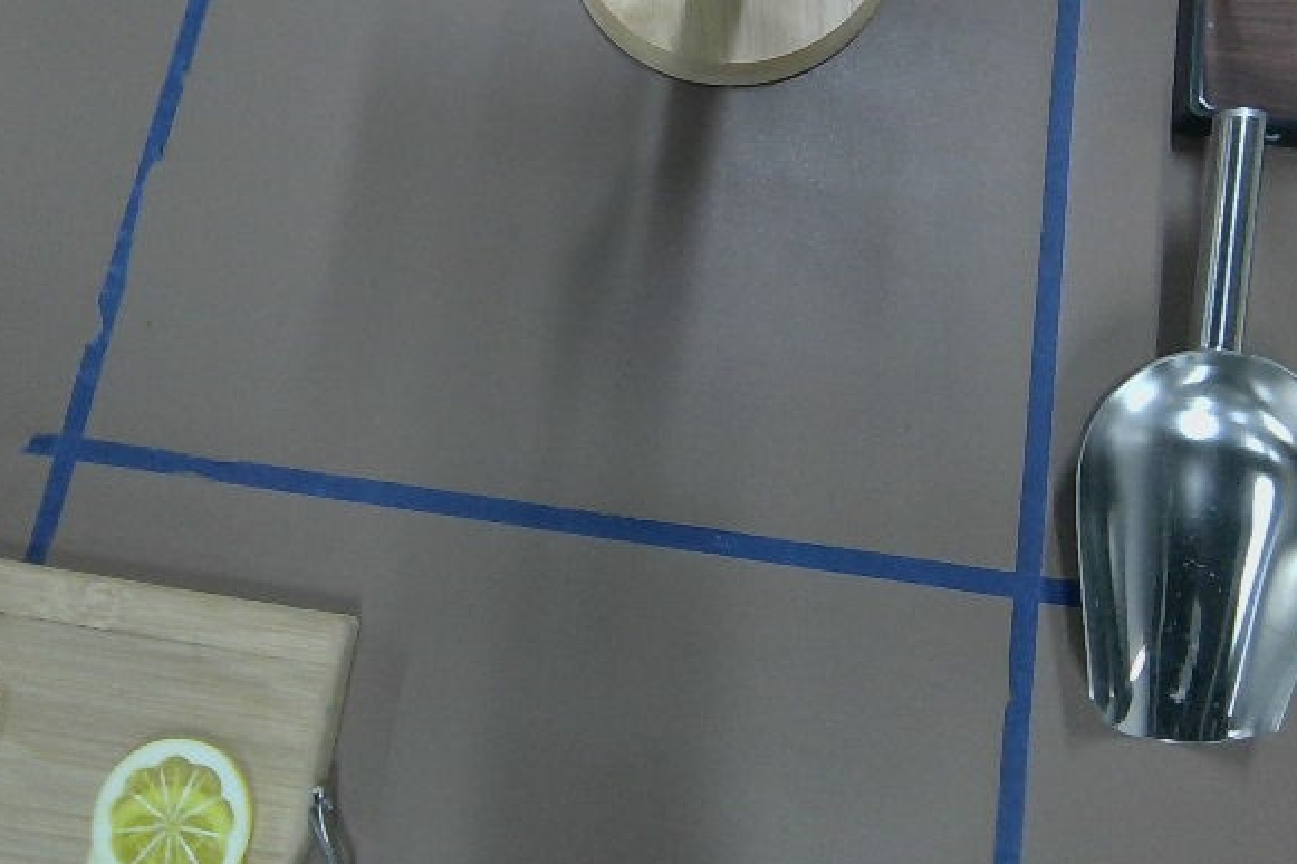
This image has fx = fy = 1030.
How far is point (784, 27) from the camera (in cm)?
45.9
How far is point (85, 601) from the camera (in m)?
0.404
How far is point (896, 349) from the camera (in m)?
0.434
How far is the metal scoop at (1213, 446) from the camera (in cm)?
38.8
